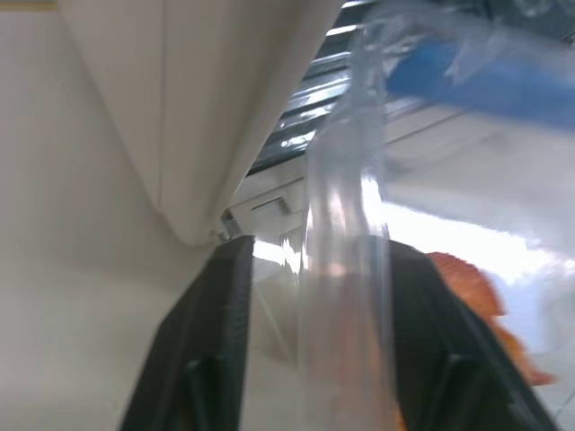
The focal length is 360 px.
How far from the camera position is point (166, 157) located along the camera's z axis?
116 millimetres

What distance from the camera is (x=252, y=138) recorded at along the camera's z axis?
8.9 centimetres

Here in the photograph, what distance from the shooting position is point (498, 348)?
0.065m

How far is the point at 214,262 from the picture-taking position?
84mm

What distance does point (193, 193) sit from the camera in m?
0.120

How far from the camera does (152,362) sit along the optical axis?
6.7 cm

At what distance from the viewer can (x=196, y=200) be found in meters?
0.124

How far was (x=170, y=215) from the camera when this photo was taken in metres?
0.146

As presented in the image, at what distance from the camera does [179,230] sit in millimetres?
149
